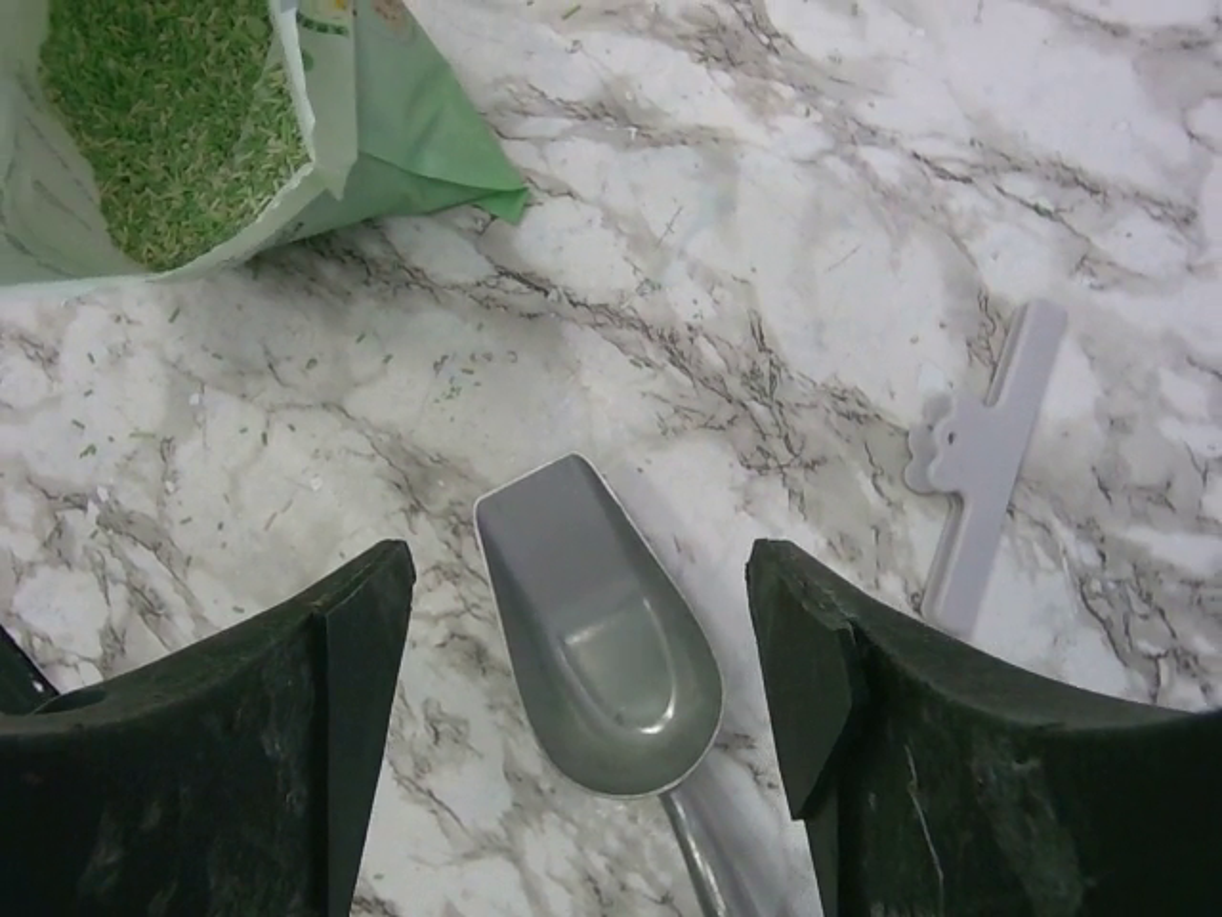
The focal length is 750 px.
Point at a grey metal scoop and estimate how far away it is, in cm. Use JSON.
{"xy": [617, 673], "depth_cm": 33.6}
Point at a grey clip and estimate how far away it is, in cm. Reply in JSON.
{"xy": [969, 444], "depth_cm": 31.7}
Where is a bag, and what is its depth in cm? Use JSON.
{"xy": [184, 134], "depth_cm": 32.6}
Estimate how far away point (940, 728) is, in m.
0.067
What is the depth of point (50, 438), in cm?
39.1
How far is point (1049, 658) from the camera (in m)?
0.315
